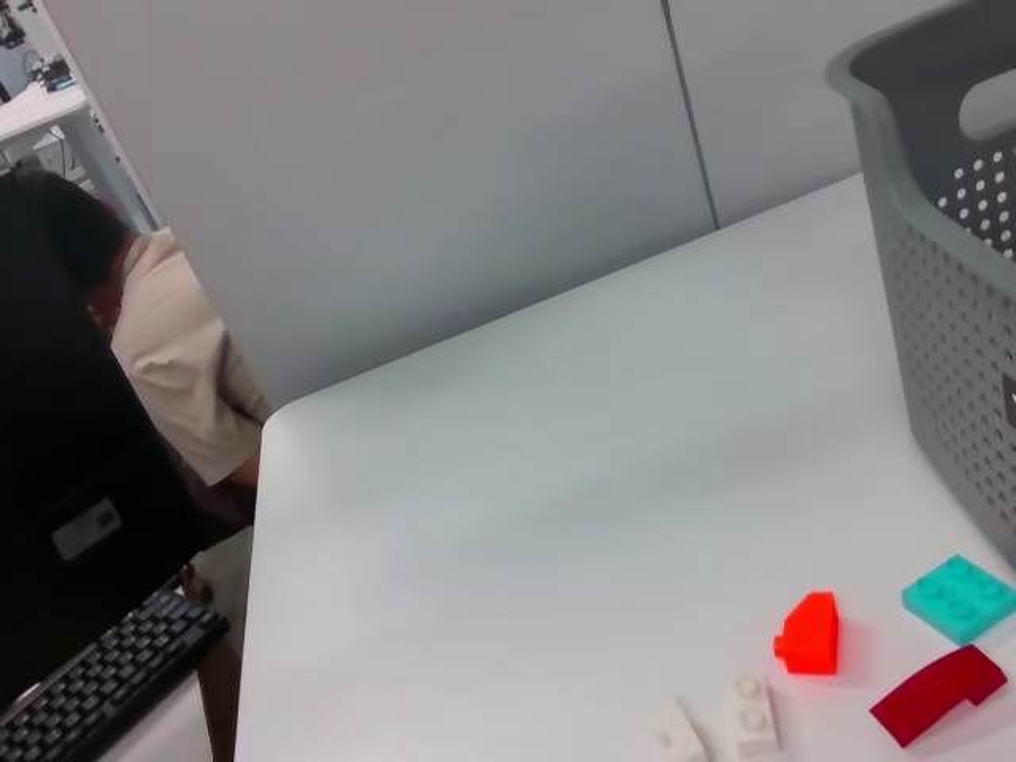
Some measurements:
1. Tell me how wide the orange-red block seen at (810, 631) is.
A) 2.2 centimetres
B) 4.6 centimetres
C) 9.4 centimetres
A
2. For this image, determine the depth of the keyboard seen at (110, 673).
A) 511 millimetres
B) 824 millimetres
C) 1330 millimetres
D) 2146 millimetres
B
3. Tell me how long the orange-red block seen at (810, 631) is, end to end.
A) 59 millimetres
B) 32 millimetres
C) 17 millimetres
B
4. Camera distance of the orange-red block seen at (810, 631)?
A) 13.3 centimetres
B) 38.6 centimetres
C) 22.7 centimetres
B
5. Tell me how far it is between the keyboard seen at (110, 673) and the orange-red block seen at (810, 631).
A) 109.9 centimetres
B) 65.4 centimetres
B
